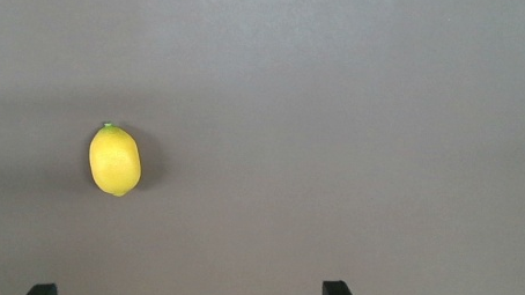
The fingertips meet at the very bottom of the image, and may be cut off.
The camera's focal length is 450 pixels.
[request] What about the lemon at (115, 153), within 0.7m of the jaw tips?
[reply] Yes.
